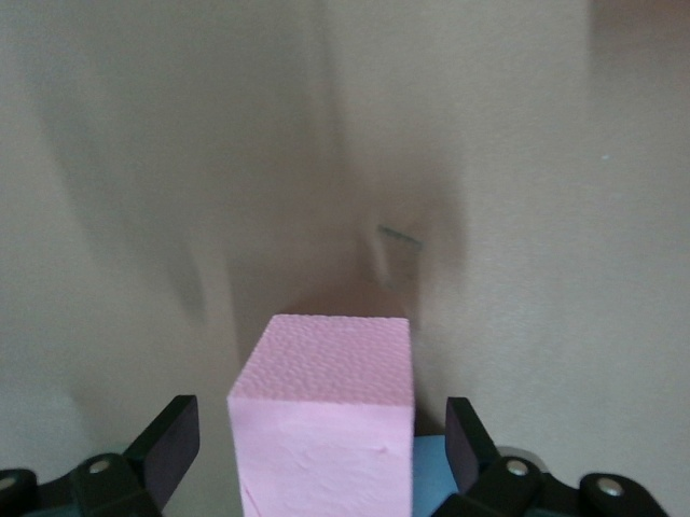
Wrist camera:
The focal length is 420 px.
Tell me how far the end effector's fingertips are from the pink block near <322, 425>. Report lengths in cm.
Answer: 3.9
